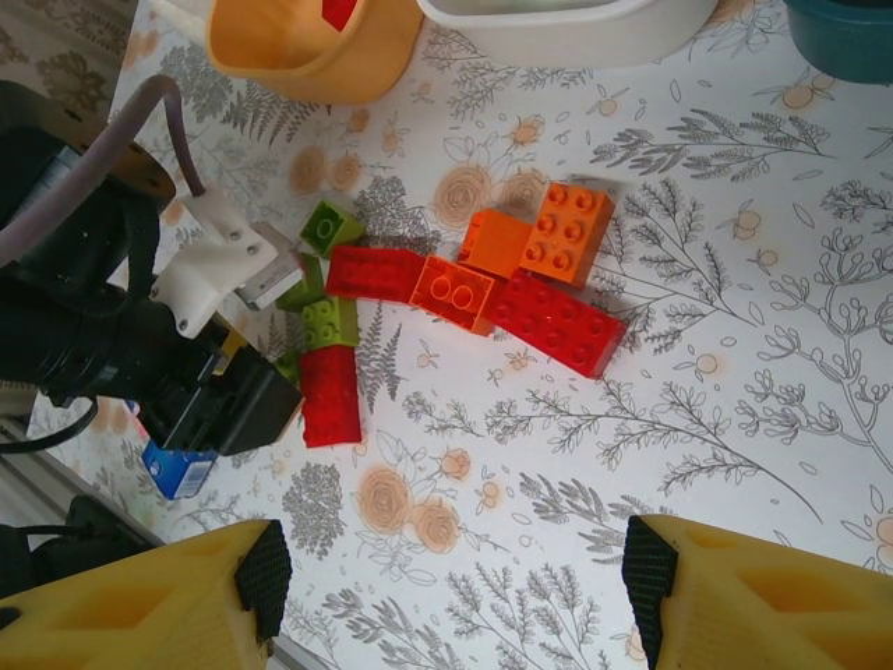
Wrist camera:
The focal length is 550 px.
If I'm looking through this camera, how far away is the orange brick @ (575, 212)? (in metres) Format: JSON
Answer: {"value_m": 0.278}
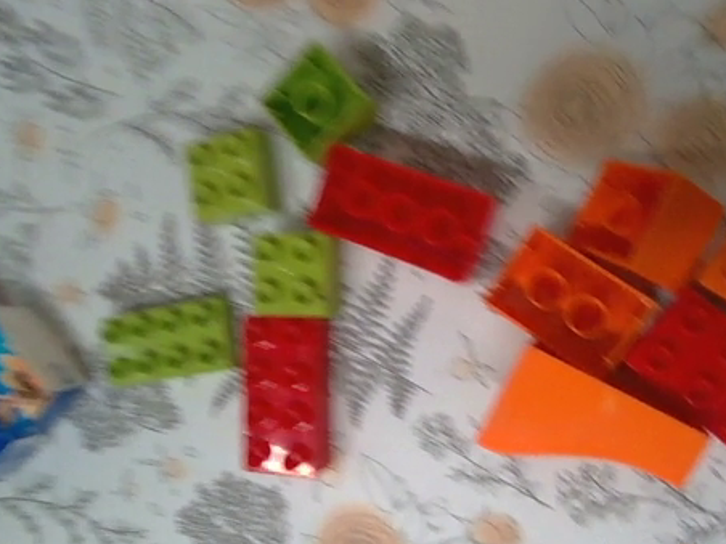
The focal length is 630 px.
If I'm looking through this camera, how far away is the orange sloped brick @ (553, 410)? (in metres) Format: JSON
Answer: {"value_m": 0.203}
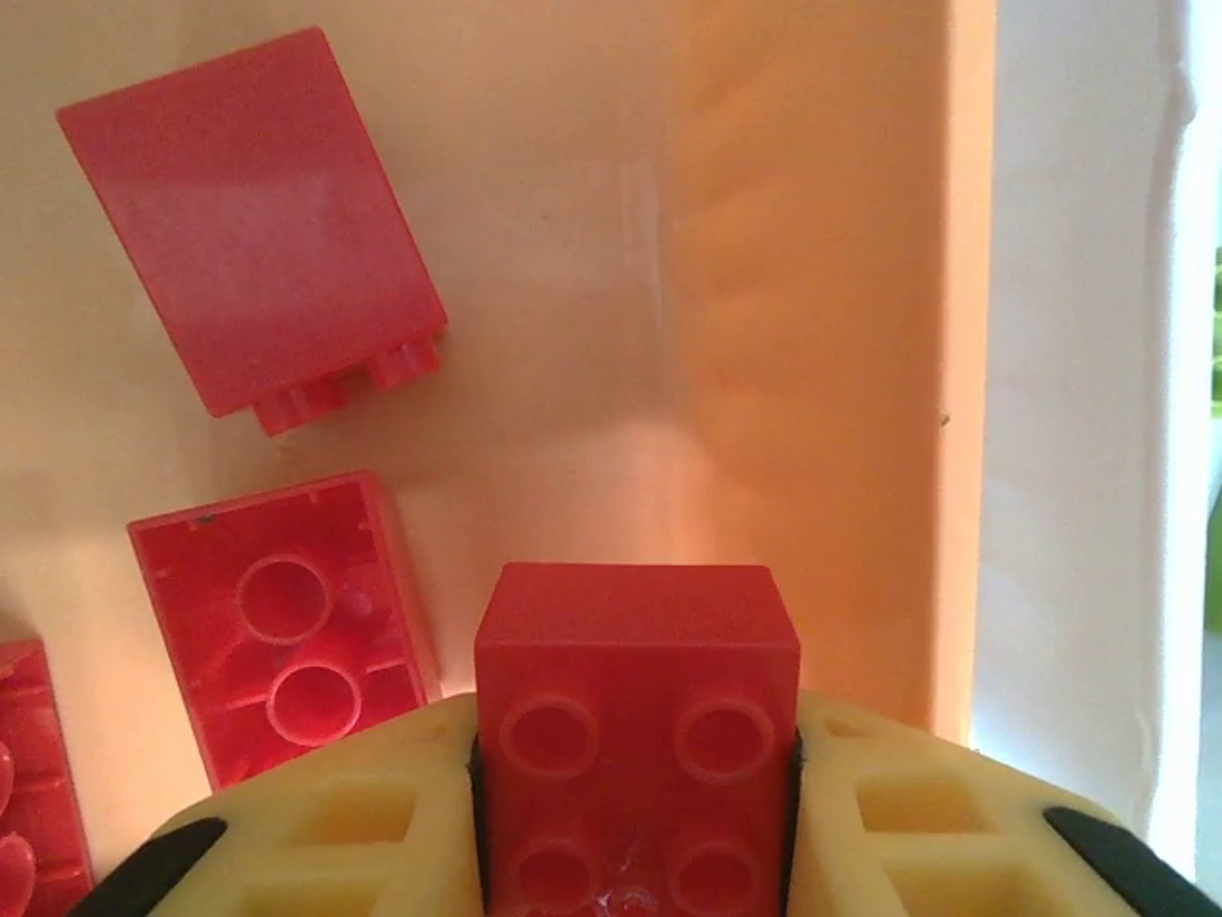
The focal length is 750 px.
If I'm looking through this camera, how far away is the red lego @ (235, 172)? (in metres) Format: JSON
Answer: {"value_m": 0.089}
